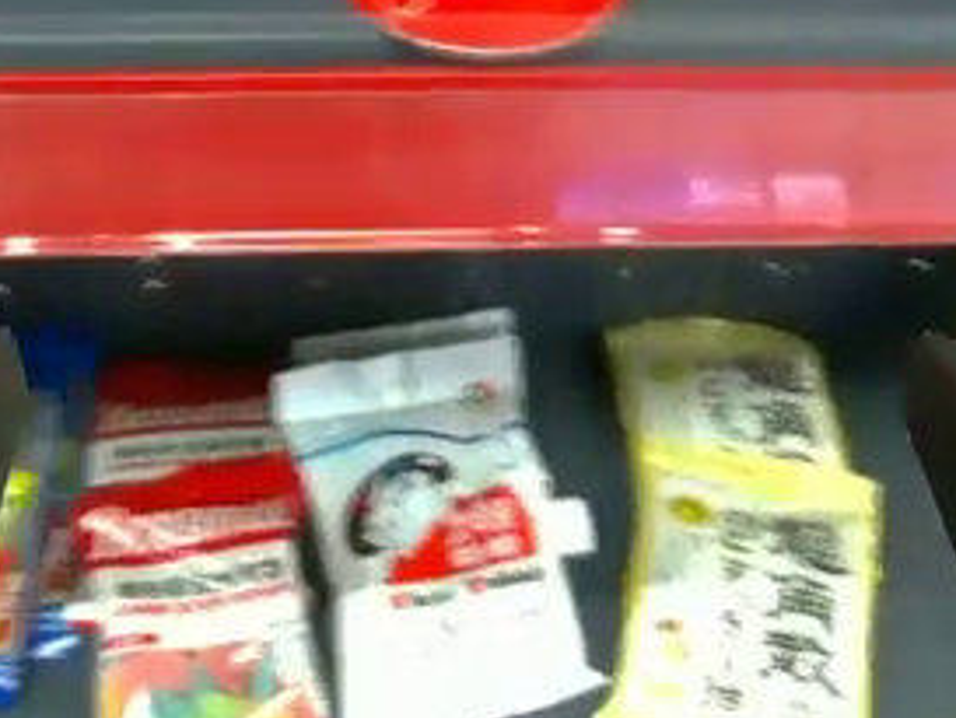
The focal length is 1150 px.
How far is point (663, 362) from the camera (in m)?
0.730
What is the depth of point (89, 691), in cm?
59.7
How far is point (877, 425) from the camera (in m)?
0.726
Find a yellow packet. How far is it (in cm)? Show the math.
Pixel: (744, 534)
Opposite edges: (629, 590), (871, 633)
Apparent size = sqrt((871 - 629)^2 + (633 - 590)^2) = 246 px
Physical size: about 12.9 cm
Distance = focal length * physical size / apparent size = 1150 * 12.9 / 246 = 60.3 cm
